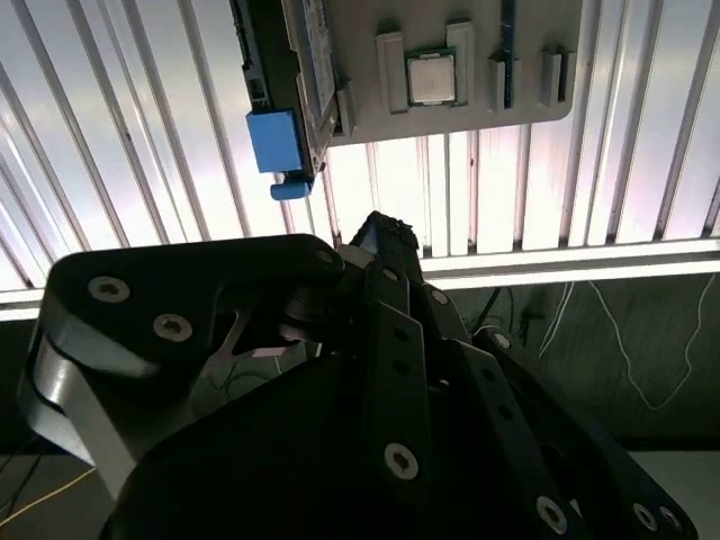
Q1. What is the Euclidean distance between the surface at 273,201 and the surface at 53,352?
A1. About 325 millimetres.

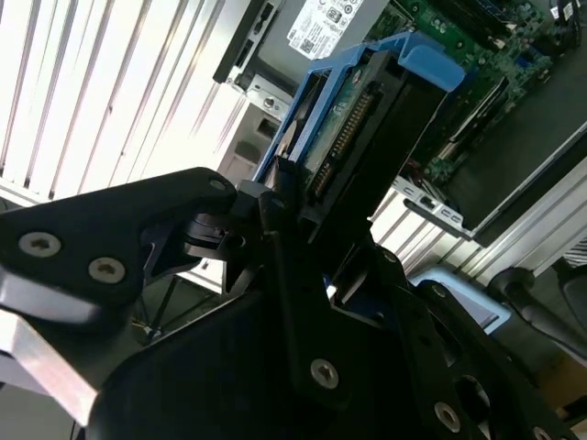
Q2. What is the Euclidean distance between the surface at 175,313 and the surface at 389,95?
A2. About 1837 millimetres.

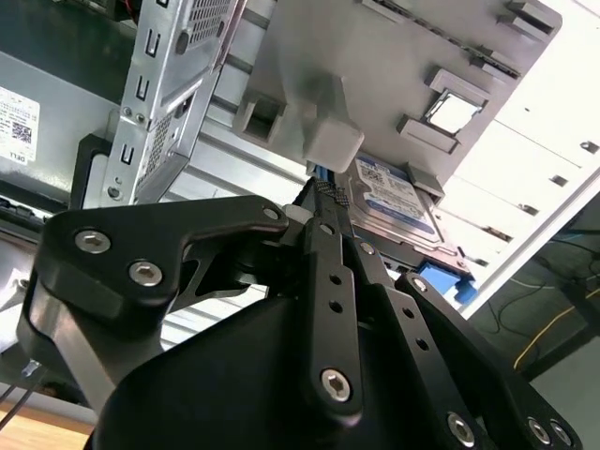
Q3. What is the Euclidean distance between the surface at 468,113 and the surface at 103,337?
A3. About 342 millimetres.

